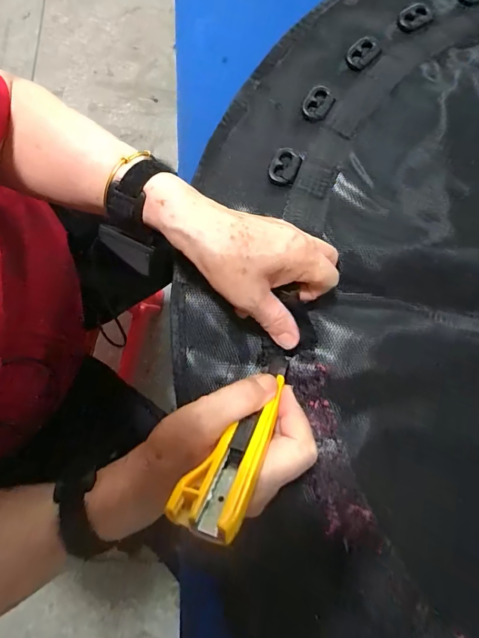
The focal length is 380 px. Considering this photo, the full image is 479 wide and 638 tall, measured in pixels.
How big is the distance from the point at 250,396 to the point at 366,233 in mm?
192

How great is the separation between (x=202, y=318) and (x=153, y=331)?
2.381 ft

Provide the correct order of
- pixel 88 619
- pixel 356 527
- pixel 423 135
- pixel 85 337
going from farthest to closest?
pixel 88 619
pixel 85 337
pixel 423 135
pixel 356 527

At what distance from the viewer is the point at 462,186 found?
0.365 m

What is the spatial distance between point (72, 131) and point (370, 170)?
0.278 meters

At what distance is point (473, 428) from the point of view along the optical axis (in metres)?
0.350

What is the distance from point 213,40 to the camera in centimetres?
36.9

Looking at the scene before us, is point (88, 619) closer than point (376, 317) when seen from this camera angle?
No

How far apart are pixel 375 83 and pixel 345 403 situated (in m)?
0.323

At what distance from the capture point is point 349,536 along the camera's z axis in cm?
33.4

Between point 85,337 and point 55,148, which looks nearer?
point 55,148

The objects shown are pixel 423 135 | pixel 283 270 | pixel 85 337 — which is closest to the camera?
pixel 283 270

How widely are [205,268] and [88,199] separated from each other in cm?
12.4

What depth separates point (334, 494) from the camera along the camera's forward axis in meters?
0.336

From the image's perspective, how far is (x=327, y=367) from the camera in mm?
341

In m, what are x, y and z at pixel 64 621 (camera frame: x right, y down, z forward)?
(-0.400, 0.656, 0.930)

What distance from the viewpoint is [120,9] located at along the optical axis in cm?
108.0

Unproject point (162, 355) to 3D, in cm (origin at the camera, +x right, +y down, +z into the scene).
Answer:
(-21.4, 8.5, 102.4)

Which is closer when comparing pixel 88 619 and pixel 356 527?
pixel 356 527

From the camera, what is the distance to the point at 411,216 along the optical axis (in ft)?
1.181

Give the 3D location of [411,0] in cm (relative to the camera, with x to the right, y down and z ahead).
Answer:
(19.2, -35.9, 38.9)

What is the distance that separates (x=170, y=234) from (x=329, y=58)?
0.282 m

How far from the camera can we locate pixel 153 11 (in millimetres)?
1080
